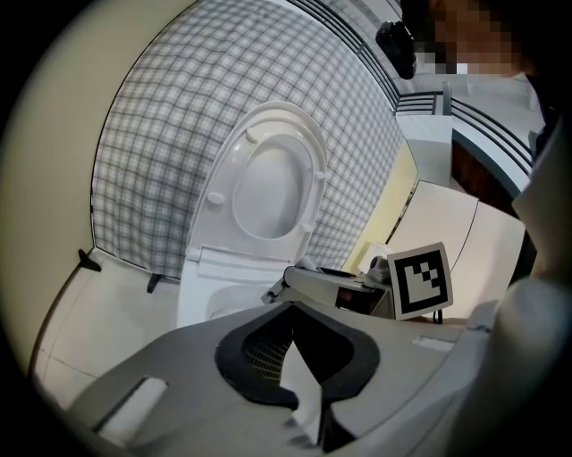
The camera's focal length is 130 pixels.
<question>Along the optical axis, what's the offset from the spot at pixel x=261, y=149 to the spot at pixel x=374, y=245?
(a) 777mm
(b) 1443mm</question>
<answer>a</answer>
